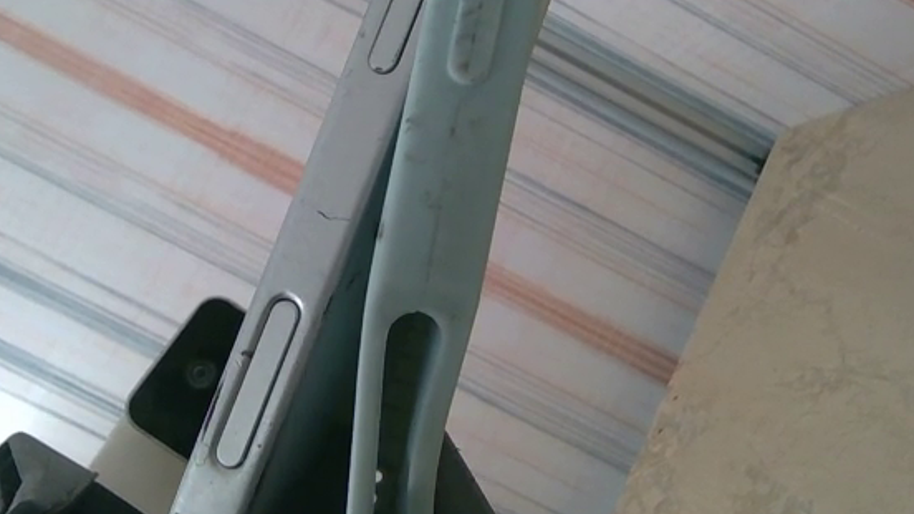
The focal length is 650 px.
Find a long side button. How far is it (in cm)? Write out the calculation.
Location: (283, 317)
Edges: (225, 466), (289, 302)
Apparent size = sqrt((289 - 225)^2 + (466 - 302)^2) = 176 px
True size ≈ 2.1 cm
Depth = focal length * true size / apparent size = 650 * 2.1 / 176 = 7.8 cm
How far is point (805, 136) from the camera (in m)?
0.633
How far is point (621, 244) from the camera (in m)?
0.727
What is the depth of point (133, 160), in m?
0.690
